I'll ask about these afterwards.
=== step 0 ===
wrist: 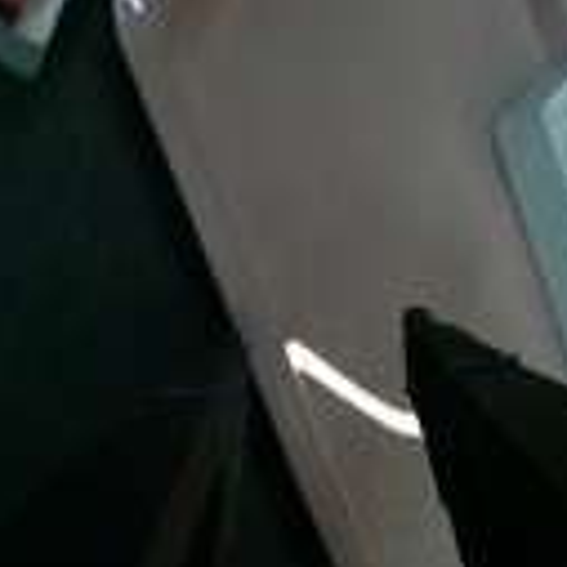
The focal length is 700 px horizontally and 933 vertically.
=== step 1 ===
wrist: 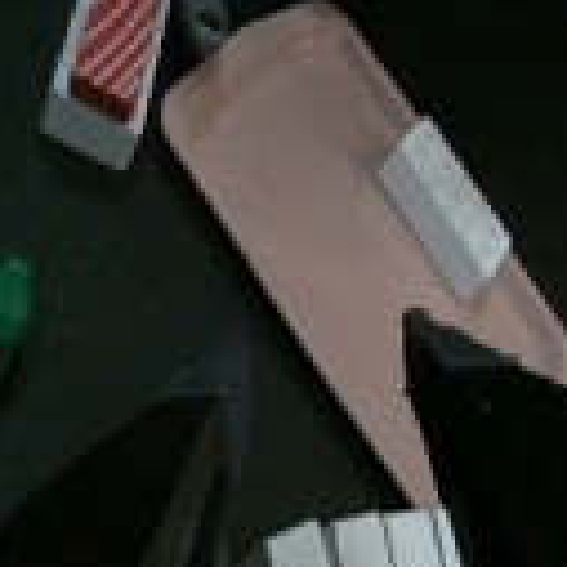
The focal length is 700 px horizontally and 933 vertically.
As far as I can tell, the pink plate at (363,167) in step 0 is 8.4 inches from the camera.
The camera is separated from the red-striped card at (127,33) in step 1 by 11.4 inches.
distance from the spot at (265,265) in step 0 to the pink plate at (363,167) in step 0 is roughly 1.6 inches
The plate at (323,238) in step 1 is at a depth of 13.1 inches.
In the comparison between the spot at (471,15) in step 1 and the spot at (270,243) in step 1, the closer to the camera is the spot at (270,243) in step 1.
